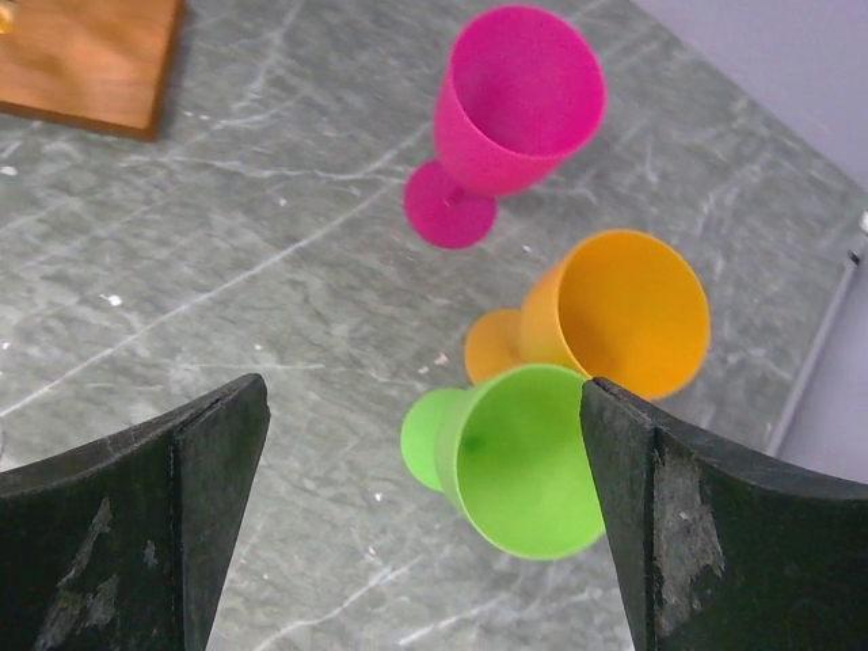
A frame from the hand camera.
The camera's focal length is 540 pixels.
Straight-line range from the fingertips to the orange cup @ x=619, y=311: 0.18 metres.
